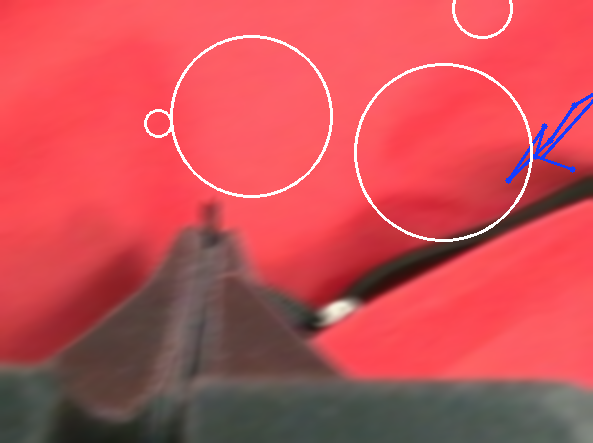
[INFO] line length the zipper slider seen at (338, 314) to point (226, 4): 3.4 inches
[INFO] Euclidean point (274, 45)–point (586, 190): 4.1 inches
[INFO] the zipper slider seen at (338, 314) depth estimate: 7.5 inches
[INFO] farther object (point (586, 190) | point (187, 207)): point (586, 190)
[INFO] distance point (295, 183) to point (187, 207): 1.2 inches
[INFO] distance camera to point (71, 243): 6.8 inches
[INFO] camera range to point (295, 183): 7.7 inches
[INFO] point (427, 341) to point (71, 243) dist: 4.0 inches
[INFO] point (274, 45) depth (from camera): 7.7 inches
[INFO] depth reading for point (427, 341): 8.3 inches
